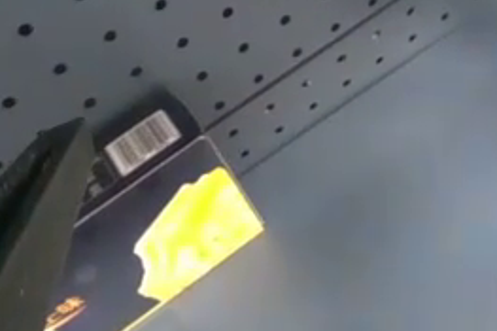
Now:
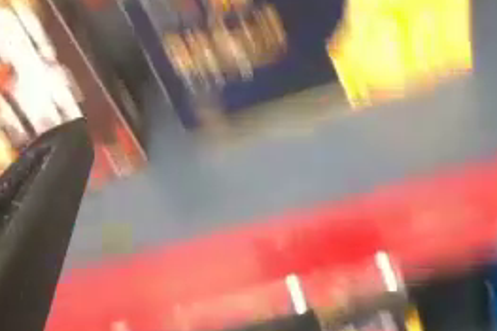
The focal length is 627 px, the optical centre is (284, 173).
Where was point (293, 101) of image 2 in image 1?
out of view
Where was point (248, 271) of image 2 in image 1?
out of view
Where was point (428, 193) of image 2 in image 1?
out of view
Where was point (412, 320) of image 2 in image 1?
out of view
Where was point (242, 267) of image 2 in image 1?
out of view
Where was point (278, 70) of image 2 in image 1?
out of view
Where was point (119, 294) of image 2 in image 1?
out of view
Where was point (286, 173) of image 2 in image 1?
out of view
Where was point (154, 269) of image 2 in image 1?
out of view
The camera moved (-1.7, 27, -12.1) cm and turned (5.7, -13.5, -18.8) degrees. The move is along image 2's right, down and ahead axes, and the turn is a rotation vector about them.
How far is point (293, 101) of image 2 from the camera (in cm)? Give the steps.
Same point in image 1: out of view, so can't triangulate
Depth by eye ≈ 33.5 cm
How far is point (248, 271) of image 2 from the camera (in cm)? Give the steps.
Same point in image 1: out of view, so can't triangulate
Depth by eye ≈ 30.9 cm
